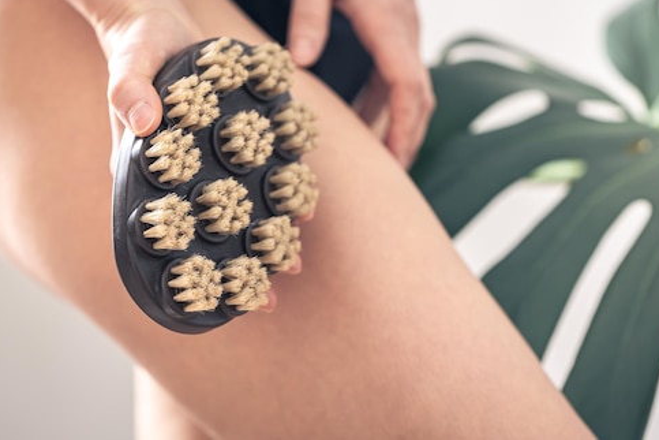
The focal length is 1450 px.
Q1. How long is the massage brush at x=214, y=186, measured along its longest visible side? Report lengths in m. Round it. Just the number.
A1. 0.13

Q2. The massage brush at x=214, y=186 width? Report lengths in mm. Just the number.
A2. 86

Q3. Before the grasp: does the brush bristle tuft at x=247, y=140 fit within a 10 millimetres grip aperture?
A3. No

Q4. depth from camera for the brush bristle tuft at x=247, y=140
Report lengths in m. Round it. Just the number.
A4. 0.64

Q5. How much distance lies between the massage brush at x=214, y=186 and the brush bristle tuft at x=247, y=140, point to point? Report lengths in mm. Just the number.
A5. 32

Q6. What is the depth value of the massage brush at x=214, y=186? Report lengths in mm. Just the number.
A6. 622

